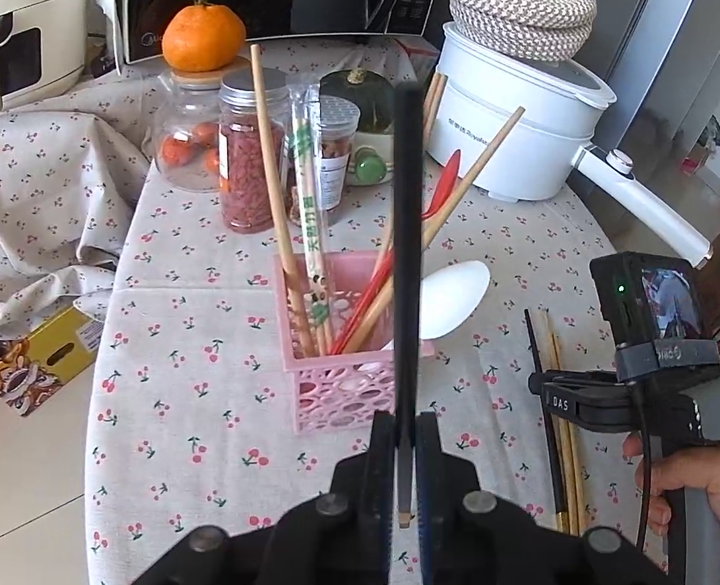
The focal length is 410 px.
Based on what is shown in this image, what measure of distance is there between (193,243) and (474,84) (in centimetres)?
33.6

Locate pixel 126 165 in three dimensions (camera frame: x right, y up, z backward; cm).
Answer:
(-31.2, 17.1, -45.7)

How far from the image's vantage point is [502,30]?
1.079 feet

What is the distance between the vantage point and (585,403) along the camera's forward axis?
194mm

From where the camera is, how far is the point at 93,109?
387 mm

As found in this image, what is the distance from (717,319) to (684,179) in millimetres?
1567

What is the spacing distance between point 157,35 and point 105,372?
0.368 metres

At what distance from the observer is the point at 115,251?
0.510m

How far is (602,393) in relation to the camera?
0.189 meters

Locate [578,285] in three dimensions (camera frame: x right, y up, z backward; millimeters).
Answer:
(246, 11, -412)

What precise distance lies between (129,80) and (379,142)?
330mm

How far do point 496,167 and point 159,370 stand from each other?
41.1 centimetres

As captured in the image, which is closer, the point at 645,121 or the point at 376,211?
the point at 376,211

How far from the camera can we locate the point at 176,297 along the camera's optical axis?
318 millimetres

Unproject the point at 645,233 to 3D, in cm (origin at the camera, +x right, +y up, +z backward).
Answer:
(94.6, 21.9, -110.8)

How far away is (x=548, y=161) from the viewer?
0.432 meters

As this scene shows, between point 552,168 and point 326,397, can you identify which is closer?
point 326,397

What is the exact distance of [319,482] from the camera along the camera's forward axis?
243 mm

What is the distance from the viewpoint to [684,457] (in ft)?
0.488

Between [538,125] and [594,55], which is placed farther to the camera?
[594,55]

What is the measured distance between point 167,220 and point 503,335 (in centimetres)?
34.2

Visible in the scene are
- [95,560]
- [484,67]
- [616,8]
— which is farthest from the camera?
[616,8]

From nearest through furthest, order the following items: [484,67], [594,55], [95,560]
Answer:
1. [95,560]
2. [484,67]
3. [594,55]
